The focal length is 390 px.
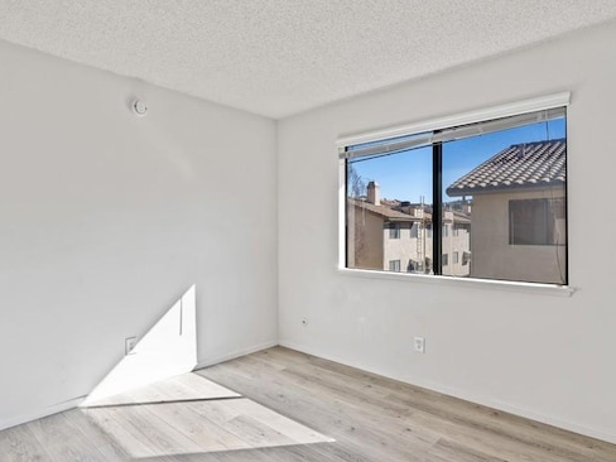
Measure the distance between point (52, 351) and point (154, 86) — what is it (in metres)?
2.11

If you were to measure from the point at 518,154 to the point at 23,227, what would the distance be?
330cm

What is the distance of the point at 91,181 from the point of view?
9.12 ft

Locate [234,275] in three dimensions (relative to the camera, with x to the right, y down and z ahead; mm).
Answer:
(-719, 436, 3768)

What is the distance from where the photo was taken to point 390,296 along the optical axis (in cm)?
328

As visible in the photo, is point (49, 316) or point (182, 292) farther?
point (182, 292)

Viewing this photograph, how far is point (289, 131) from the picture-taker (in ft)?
13.3

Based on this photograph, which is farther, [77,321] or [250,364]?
[250,364]

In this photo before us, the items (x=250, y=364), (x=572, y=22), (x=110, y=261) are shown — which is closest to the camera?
(x=572, y=22)

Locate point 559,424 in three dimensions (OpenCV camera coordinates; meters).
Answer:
(1.56, 1.20, 2.45)

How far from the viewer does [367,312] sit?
3430mm

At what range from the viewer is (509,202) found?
2.76m

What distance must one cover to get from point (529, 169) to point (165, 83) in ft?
9.08

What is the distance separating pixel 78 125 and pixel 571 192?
3260 mm

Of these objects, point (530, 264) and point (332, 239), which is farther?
point (332, 239)

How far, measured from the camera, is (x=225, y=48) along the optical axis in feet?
8.34

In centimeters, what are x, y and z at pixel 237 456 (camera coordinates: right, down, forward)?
(-39, 125, 214)

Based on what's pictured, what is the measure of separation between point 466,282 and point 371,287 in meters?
0.82

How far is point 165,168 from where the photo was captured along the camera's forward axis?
3219 mm

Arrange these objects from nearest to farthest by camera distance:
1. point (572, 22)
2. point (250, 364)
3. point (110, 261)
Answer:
point (572, 22), point (110, 261), point (250, 364)

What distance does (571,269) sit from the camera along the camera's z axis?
7.98 feet

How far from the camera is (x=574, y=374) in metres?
2.41

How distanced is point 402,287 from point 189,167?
81.4 inches
